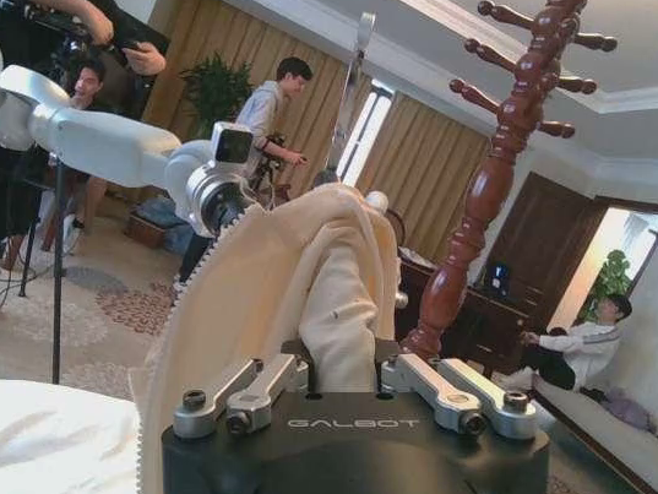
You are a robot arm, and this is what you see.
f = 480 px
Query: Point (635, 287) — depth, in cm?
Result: 415.3 cm.
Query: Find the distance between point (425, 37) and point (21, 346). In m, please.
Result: 3.471 m.
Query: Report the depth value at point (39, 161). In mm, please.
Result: 1710 mm.
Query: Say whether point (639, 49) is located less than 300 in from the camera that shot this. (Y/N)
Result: Y.
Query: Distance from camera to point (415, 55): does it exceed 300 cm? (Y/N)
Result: Y.
